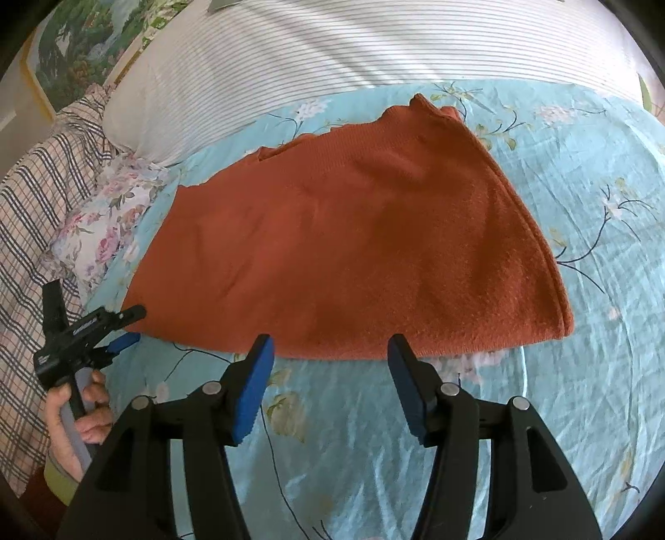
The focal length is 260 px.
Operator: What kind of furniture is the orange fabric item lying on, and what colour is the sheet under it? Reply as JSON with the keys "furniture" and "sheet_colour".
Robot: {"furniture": "bed", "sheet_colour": "light blue"}
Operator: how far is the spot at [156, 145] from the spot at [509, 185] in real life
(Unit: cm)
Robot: 77.4
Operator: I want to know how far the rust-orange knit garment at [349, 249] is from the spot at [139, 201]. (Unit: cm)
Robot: 63.1
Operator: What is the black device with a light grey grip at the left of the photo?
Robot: a hand-held gripper, held by a person
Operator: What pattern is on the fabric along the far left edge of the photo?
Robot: a dark and light check
